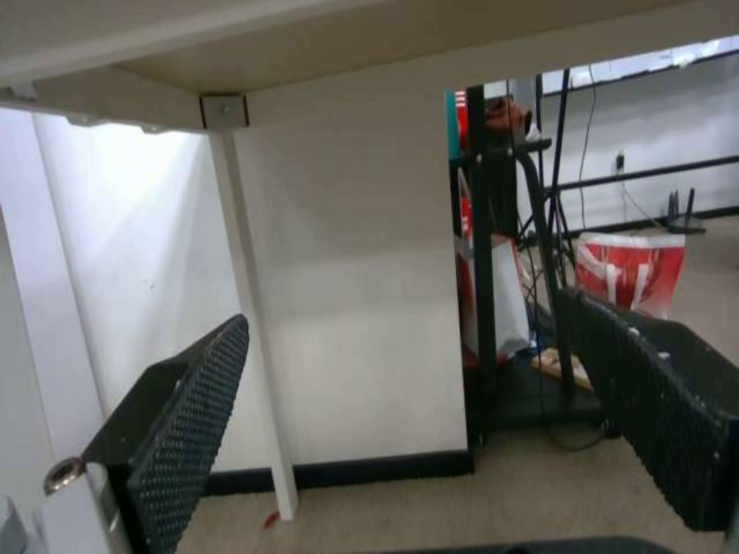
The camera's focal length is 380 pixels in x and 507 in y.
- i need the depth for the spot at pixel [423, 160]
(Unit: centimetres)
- 78.2 centimetres
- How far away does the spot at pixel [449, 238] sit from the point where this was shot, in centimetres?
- 81.1 centimetres
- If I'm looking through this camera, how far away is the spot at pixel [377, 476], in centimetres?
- 92.6 centimetres
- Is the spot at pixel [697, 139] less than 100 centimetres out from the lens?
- no
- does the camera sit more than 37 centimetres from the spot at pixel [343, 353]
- yes
